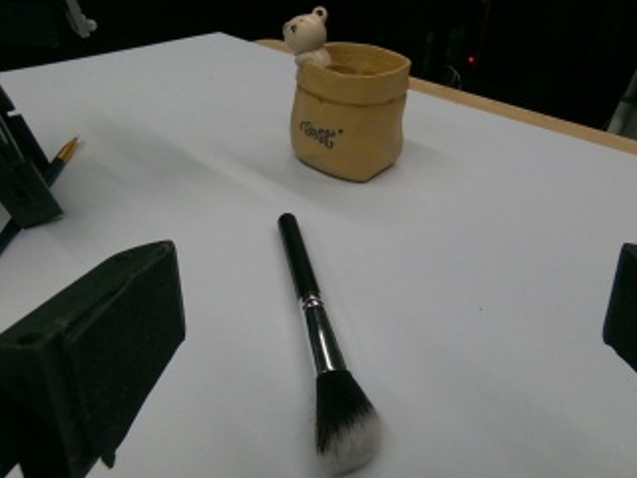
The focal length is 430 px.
How far is the fat powder brush from where the picture was taken? Report lengths in centimeters. Leave out the unit.
Answer:
18.9
I'd like to know the width of the little tan pot. Report lengths in centimeters. Leave out the unit.
Answer:
7.5
Find the depth of the little tan pot. Report lengths in centimeters. Leave out the unit.
Answer:
27.9
